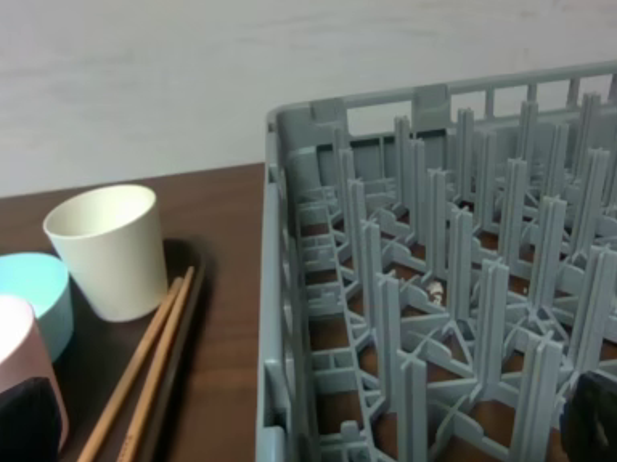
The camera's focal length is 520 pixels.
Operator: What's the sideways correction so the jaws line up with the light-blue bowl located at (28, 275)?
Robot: Left 20.7 centimeters.
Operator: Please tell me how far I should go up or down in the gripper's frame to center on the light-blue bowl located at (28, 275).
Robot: Down 11.9 centimeters.
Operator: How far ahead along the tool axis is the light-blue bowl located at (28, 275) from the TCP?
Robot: 26.5 centimeters.
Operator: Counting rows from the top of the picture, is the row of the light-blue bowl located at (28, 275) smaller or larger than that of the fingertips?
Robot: Smaller.
